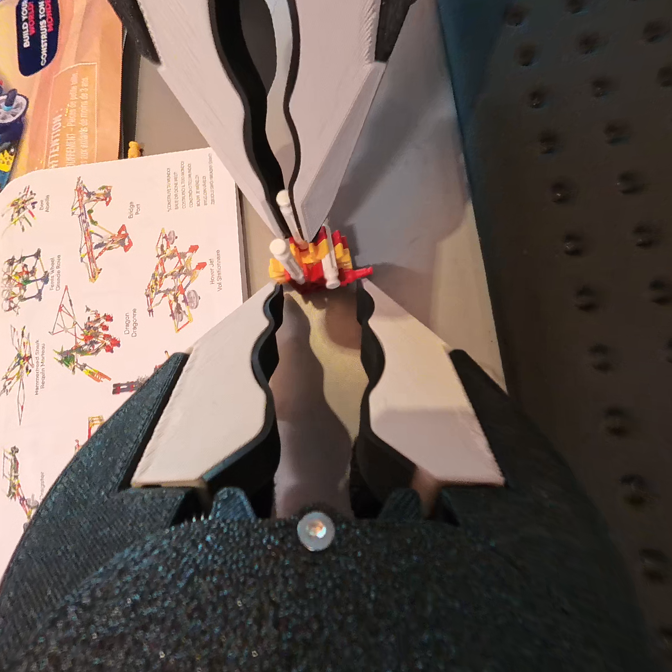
Find the difference in distance from the camera, the point at (96, 1) versus the point at (609, 259).
Answer: Approximately 56 millimeters.
For this image, determine the depth of the point at (587, 301).
Answer: It's about 126 millimeters away.
Q: distance between the point at (426, 304) and the point at (587, 301)?
Answer: I'd say 59 millimeters.
